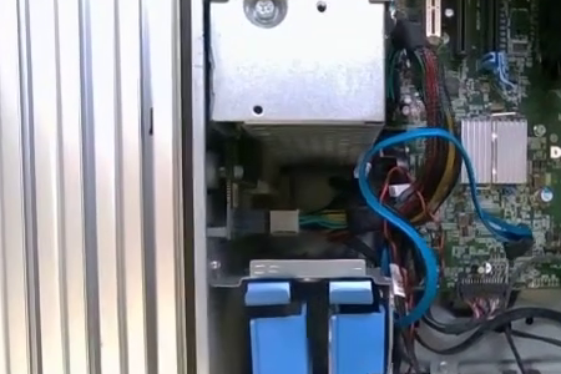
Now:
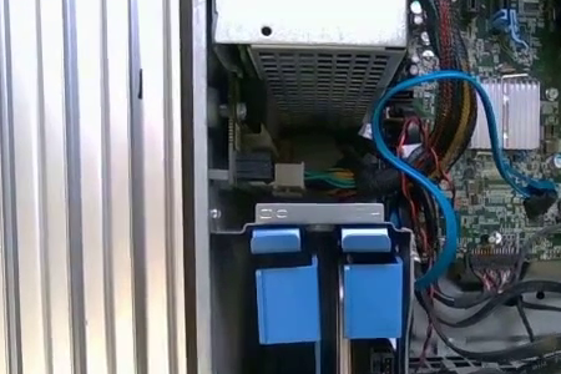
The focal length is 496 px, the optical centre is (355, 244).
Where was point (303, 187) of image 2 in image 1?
[298, 231]
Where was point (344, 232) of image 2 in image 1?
[331, 285]
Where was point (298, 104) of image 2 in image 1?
[294, 152]
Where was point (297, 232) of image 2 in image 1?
[287, 286]
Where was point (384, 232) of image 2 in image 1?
[367, 285]
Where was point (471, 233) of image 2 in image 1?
[462, 263]
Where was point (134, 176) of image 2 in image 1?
[145, 209]
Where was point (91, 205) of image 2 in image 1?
[106, 236]
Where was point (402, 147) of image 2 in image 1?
[390, 192]
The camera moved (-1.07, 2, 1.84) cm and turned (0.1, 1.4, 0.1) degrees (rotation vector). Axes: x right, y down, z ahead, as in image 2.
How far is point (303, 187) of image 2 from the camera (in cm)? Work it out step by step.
Match in image 1: (298, 231)
Lens distortion: small
Without the rotation = (298, 231) rotated by (-0.1, -1.4, -0.1) degrees = (286, 232)
Parallax in y = 232 - 187 = 45 px
Pixels from centre = 232 - 244 = -12 px
Depth = (focal length * move down - pixels from centre * move ahead) / parallax = (496 * 2 - (-12) * 1.84) / 45 = (992 - (-22.08)) / 45 = 1014.08 / 45 = 22.5 cm
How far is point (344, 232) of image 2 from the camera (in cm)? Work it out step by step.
Match in image 1: (331, 285)
Lens distortion: small
Without the rotation = (331, 285) rotated by (-0.1, -1.4, -0.1) degrees = (319, 286)
Parallax in y = 286 - 232 = 54 px
Pixels from centre = 286 - 244 = 42 px
Depth = (focal length * move down - pixels from centre * move ahead) / parallax = (496 * 2 - 42 * 1.84) / 54 = (992 - 77.28) / 54 = 914.72 / 54 = 16.9 cm
